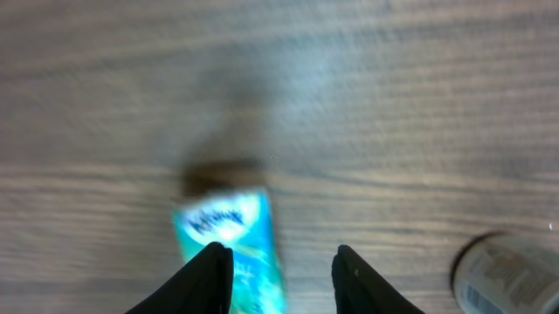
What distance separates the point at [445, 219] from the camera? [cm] ~19.1 cm.
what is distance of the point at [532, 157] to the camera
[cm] ~18.9 cm.
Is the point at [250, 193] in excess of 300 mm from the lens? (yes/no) No.
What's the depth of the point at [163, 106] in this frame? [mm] ~165 mm.
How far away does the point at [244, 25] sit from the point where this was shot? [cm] ~16.3 cm.
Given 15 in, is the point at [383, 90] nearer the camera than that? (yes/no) Yes.
